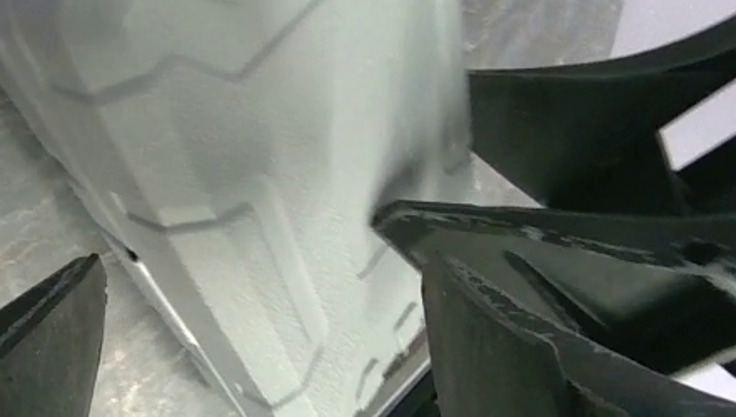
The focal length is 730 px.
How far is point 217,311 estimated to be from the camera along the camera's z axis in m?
0.17

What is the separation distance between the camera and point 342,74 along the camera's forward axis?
16.9cm

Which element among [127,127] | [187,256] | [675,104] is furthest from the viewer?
[675,104]

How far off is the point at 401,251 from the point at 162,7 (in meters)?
0.11

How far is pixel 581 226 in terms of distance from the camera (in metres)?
0.20

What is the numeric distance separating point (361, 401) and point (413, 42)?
0.12 meters

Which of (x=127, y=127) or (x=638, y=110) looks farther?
(x=638, y=110)

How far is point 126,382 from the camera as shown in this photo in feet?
0.72

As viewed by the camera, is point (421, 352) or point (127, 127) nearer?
point (127, 127)

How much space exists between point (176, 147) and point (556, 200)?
0.621ft

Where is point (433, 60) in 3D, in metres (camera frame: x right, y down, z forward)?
(0.017, -0.042, 0.206)

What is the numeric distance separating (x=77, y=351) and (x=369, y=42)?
9.8 centimetres

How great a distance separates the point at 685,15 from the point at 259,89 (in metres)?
0.49

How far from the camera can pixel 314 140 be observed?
169 millimetres

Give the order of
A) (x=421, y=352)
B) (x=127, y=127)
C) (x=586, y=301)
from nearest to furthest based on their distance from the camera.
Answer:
1. (x=127, y=127)
2. (x=586, y=301)
3. (x=421, y=352)

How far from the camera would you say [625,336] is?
0.21 metres

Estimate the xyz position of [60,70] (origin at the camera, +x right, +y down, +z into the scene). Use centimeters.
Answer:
(-5.3, -2.4, 11.7)

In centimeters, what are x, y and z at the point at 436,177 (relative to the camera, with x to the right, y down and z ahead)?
(2.1, -1.0, 23.5)

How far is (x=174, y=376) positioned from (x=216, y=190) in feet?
0.38

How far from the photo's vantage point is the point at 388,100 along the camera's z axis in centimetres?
19.1

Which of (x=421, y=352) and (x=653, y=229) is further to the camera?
(x=421, y=352)

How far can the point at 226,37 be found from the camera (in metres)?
0.13

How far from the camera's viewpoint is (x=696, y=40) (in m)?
0.26
